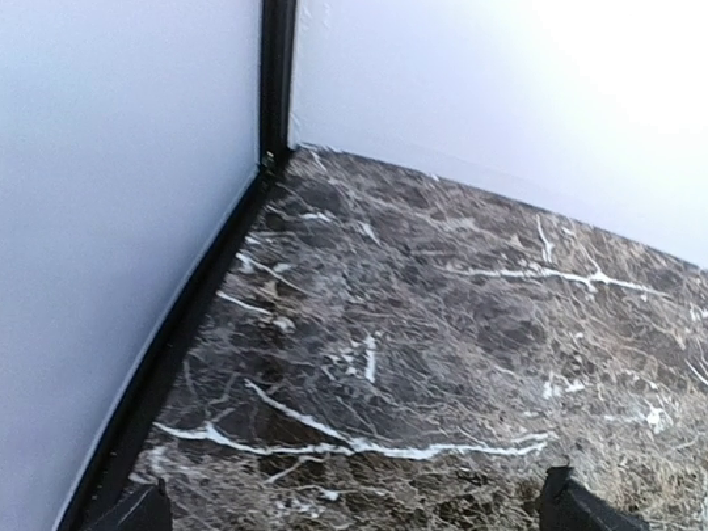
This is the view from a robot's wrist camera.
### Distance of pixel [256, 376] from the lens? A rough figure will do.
Its depth is about 31 cm.

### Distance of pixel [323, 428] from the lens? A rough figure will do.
Its depth is about 29 cm.

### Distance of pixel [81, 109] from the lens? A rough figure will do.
Its depth is about 20 cm.

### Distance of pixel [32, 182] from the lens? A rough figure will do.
Its depth is about 18 cm.

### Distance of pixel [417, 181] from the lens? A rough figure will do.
Its depth is about 48 cm.

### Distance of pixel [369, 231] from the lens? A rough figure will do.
Its depth is about 42 cm.

